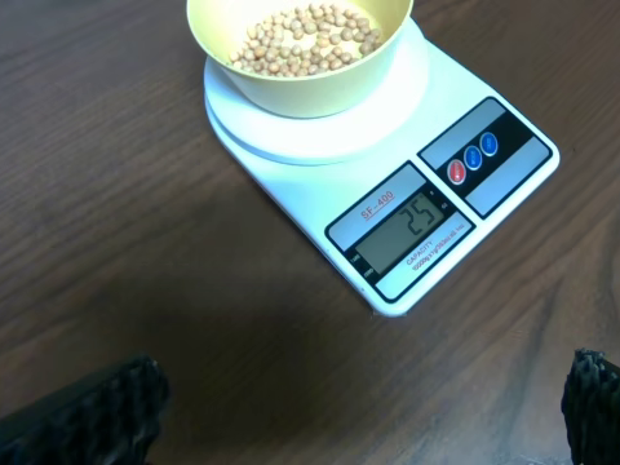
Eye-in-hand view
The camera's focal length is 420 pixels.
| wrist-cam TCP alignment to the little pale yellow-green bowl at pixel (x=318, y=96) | left 0.03 m, then up 0.04 m |
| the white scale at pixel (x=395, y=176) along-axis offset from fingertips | 0.16 m |
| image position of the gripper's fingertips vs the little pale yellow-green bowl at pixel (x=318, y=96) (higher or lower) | lower |
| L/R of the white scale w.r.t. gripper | right |
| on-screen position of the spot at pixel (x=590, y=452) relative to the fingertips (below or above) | below |
